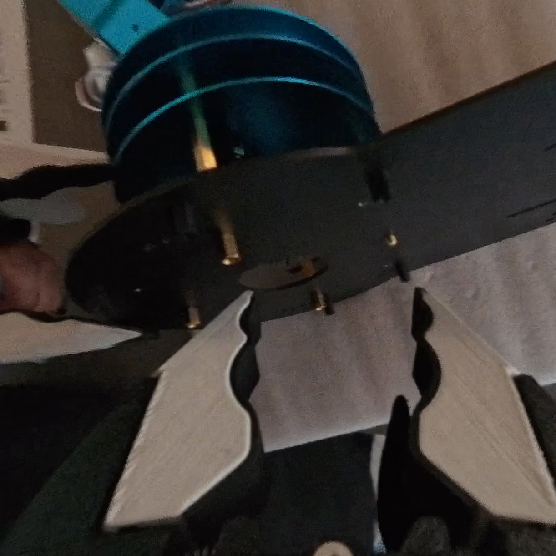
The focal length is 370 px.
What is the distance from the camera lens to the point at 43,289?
25.1cm

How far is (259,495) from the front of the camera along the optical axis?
0.236 ft

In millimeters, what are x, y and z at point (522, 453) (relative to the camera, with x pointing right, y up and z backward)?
(47, -34, -60)

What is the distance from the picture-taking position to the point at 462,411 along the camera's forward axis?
72mm

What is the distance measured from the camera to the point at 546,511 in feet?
0.164

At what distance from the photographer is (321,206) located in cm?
11.8

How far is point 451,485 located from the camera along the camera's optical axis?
5.7 cm

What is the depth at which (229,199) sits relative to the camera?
0.348 ft

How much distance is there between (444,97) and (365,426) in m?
0.205

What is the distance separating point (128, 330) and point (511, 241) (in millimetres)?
205

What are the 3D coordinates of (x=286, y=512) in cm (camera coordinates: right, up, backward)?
(0.7, -19.0, -27.4)

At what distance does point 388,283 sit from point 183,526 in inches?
7.39

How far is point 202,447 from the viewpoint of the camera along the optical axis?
0.072 meters

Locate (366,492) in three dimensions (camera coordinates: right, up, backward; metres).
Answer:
(0.089, -0.218, -0.334)

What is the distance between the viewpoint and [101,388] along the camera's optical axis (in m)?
0.324
